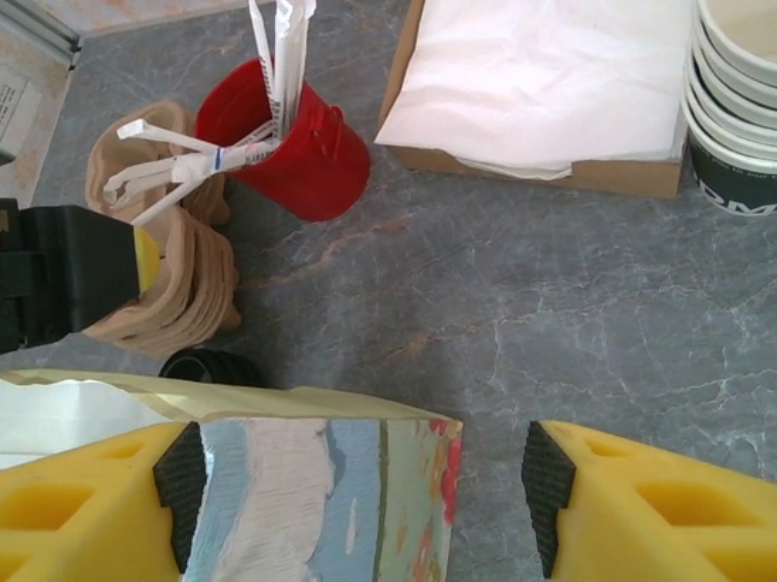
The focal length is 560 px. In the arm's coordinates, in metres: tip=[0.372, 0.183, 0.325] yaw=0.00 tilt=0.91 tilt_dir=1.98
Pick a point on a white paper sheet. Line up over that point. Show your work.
White paper sheet: at (548, 61)
Where the gripper would land: (580, 442)
Error right in the picture ≈ 0.017 m (as if seen from straight overhead; perspective puts the point's pixel left of the landing spot)
Error up in the picture ≈ 0.255 m
Picture right, in the arm's axes = (cos(yaw), sin(yaw)) = (cos(0.00), sin(0.00)) = (1.000, 0.000)
Picture up, in the arm's axes = (-sin(yaw), cos(yaw)) = (0.000, 1.000)
Move = error right · picture right + error up · picture up = 0.017 · (1.000, 0.000) + 0.255 · (0.000, 1.000) = (0.017, 0.255) m
New position = tip + move = (0.372, 0.183) + (0.017, 0.255) = (0.389, 0.438) m
Distance to move = √(0.017² + 0.255²) = 0.256 m
Lined up already (within 0.02 m)? 0.256 ≥ 0.02, so no
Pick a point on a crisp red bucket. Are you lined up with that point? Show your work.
Crisp red bucket: at (315, 174)
Where the gripper would land: (580, 442)
Error right in the picture ≈ -0.158 m
Error up in the picture ≈ 0.193 m
Picture right, in the arm's axes = (cos(yaw), sin(yaw)) = (cos(0.00), sin(0.00)) = (1.000, 0.000)
Picture up, in the arm's axes = (-sin(yaw), cos(yaw)) = (0.000, 1.000)
Move = error right · picture right + error up · picture up = -0.158 · (1.000, 0.000) + 0.193 · (0.000, 1.000) = (-0.158, 0.193) m
New position = tip + move = (0.372, 0.183) + (-0.158, 0.193) = (0.214, 0.376) m
Distance to move = √((-0.158)² + 0.193²) = 0.249 m
Lined up (within 0.02 m)? 0.249 ≥ 0.02, so no
